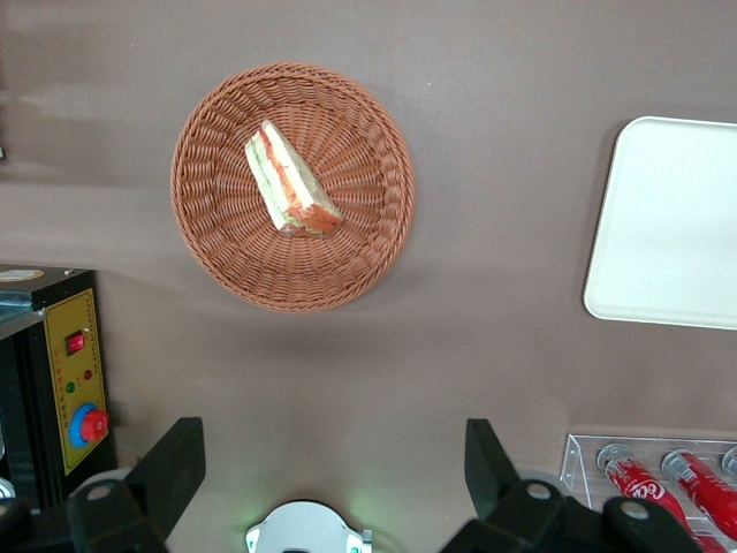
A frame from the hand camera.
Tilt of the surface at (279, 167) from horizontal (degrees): 41°
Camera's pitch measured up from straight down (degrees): 14°
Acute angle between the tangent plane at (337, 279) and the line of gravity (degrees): 41°
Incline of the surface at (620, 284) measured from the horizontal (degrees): 0°
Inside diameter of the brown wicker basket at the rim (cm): 27.3 cm
